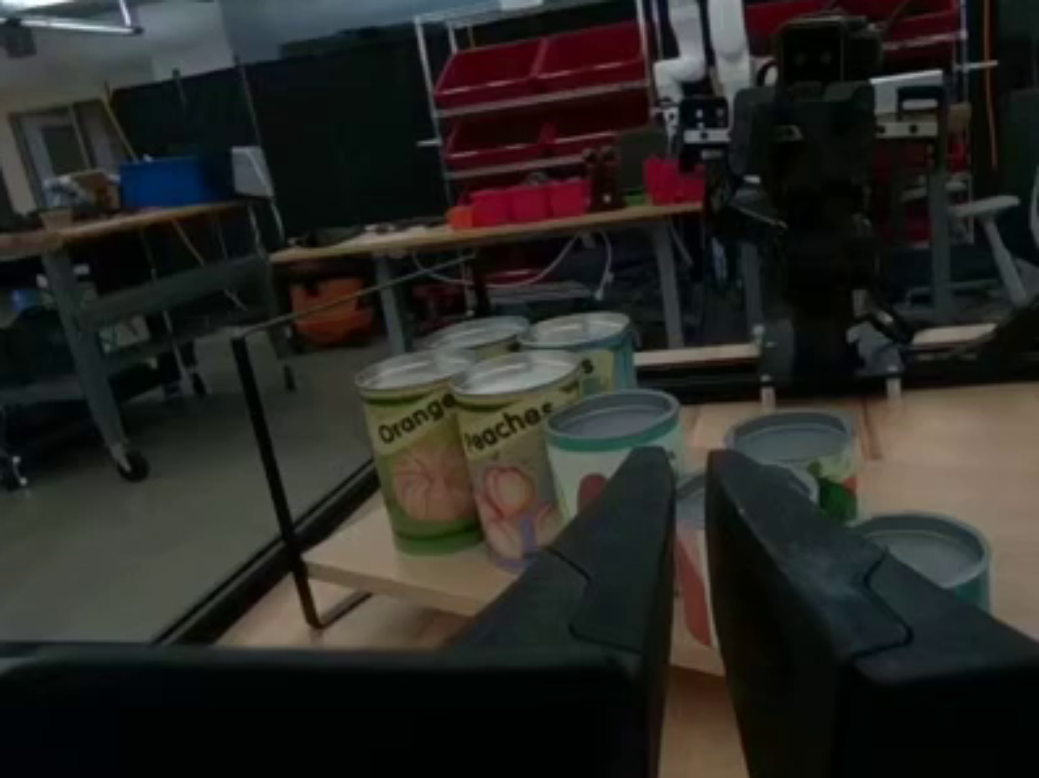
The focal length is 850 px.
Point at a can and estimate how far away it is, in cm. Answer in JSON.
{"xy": [403, 385], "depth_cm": 45.2}
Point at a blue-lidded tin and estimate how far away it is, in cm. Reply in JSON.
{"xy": [588, 332], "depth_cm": 51.0}
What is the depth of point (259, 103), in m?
4.56
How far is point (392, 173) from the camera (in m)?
4.48
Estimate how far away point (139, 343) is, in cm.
364.6
